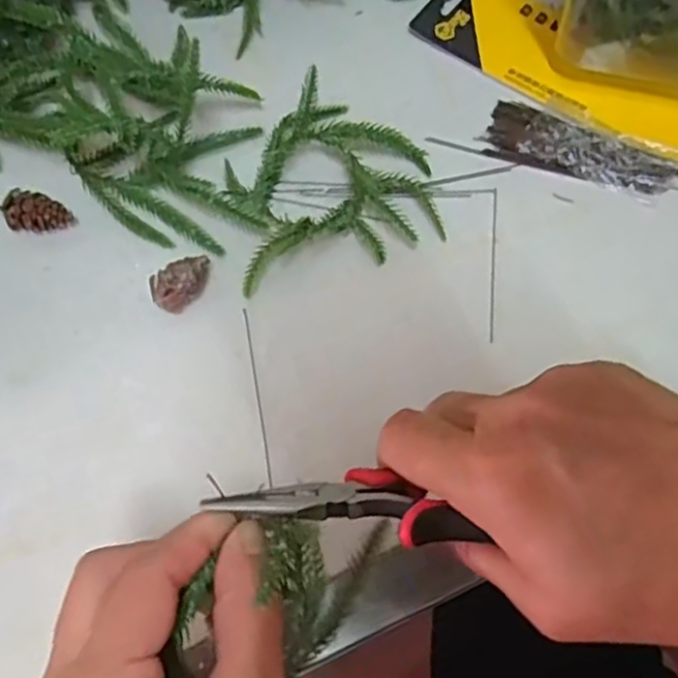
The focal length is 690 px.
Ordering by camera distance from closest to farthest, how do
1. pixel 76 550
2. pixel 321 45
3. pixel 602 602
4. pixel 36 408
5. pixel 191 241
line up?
pixel 602 602 → pixel 76 550 → pixel 36 408 → pixel 191 241 → pixel 321 45

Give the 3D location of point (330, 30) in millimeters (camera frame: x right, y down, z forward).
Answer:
(-5, -204, 459)

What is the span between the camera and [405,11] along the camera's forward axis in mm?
463

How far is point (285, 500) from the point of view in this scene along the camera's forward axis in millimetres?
232

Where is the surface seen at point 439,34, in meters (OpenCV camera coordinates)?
(0.066, -0.201, 0.458)

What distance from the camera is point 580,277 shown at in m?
0.392

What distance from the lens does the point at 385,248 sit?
0.391 m

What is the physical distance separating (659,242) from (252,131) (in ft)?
0.816

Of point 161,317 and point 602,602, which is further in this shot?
point 161,317

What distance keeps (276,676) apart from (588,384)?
13.0cm

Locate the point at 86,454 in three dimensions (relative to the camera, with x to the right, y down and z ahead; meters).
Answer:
(-0.125, 0.057, 0.343)

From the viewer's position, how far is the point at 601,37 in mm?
413

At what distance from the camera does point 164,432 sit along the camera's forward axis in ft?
1.147

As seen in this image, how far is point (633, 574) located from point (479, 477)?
0.047 metres

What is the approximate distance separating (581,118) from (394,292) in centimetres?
16.7

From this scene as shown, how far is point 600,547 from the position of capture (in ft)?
0.612

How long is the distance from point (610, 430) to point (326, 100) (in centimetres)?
31.2

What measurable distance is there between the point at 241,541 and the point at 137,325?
0.177 meters

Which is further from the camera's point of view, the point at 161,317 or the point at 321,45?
the point at 321,45

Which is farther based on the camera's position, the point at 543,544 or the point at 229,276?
the point at 229,276

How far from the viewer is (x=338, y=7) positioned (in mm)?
467

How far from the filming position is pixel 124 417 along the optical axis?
35.2cm

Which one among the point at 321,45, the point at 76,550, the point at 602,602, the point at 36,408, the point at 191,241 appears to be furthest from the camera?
the point at 321,45
